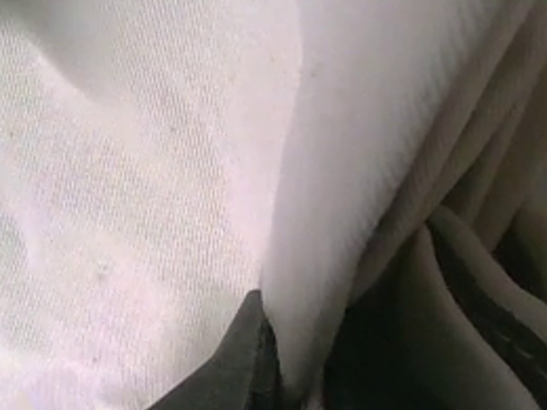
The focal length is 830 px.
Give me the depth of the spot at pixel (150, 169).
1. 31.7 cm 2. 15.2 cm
2
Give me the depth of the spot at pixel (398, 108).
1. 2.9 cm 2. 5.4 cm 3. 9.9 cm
3
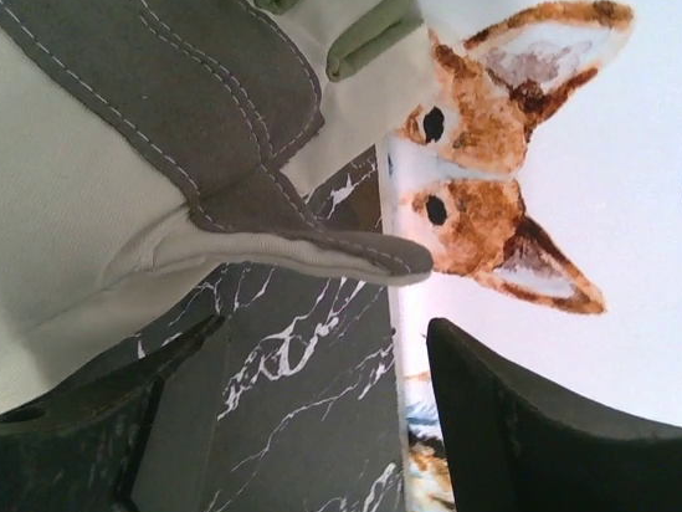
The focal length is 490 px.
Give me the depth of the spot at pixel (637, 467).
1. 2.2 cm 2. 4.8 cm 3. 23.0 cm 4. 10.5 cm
2
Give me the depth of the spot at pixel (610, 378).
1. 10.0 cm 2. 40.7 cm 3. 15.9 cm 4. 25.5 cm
4
